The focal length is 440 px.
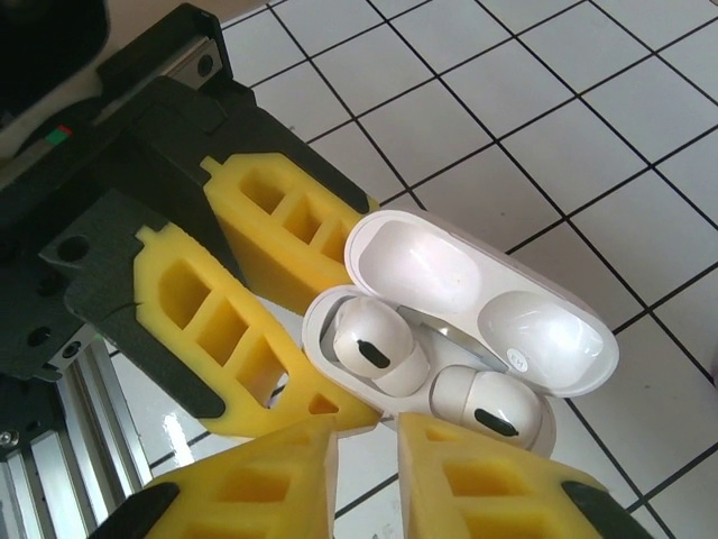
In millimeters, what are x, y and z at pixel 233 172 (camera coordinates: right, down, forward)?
(-28, -23, 99)

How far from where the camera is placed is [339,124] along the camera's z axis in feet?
1.459

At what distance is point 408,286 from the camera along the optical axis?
9.5 centimetres

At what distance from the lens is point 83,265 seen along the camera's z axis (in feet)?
0.282

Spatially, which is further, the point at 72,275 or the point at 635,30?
the point at 635,30

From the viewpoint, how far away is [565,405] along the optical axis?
0.331 metres

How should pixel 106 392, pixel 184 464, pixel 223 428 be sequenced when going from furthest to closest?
1. pixel 106 392
2. pixel 184 464
3. pixel 223 428

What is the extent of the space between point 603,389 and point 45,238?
0.360 m

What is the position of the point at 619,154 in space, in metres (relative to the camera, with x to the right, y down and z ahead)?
(0.244, -0.112, 0.409)

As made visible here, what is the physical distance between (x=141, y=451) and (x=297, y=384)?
12.24 inches

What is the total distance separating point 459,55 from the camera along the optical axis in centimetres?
46.8

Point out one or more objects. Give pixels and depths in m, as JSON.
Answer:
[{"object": "table", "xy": [628, 124], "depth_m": 0.421}, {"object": "open charging case", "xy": [449, 326], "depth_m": 0.094}]

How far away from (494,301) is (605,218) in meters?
0.356

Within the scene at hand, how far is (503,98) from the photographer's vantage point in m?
0.443

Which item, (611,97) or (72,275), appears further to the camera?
(611,97)

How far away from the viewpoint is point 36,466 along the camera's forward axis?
339 mm

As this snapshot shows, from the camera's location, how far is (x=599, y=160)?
16.08 inches
